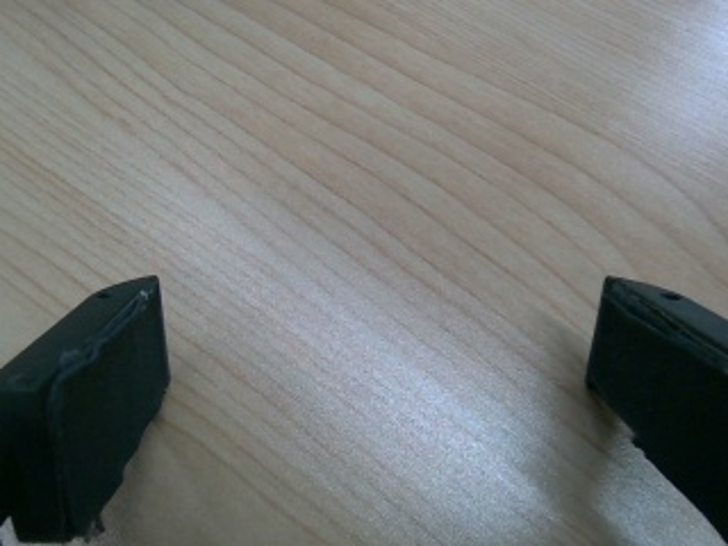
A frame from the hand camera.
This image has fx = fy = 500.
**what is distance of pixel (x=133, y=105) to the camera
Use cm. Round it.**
13 cm.

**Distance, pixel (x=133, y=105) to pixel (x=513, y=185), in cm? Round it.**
10 cm.

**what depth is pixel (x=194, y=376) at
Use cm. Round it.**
10 cm.

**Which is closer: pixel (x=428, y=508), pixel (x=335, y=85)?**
Pixel (x=428, y=508).

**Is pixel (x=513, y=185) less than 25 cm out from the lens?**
Yep.

